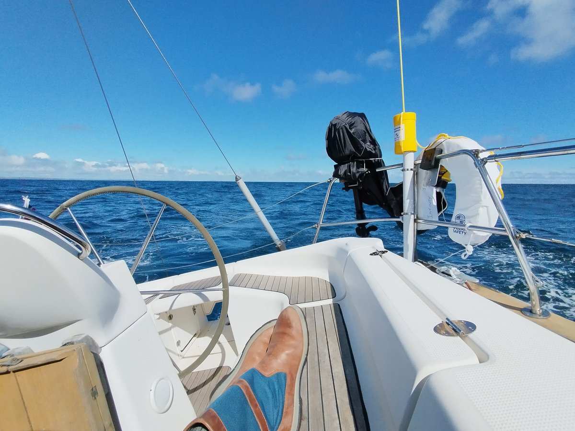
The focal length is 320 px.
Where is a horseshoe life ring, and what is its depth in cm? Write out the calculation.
Pixel: (465, 192)
Edge pixels: (449, 136), (470, 253)
Apparent size = sqrt((470 - 449)^2 + (253 - 136)^2) = 119 px
Actual size ≈ 57.8 cm
Depth = focal length * actual size / apparent size = 320 * 57.8 / 119 = 155.4 cm
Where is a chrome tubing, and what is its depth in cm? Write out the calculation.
Pixel: (505, 216)
Edge pixels: (500, 155), (536, 318)
Apparent size = sqrt((536 - 500)^2 + (318 - 155)^2) = 167 px
Actual size ≈ 58.1 cm
Depth = focal length * actual size / apparent size = 320 * 58.1 / 167 = 111.3 cm
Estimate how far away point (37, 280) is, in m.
0.704
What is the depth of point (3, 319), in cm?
71.4
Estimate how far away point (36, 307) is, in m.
0.720
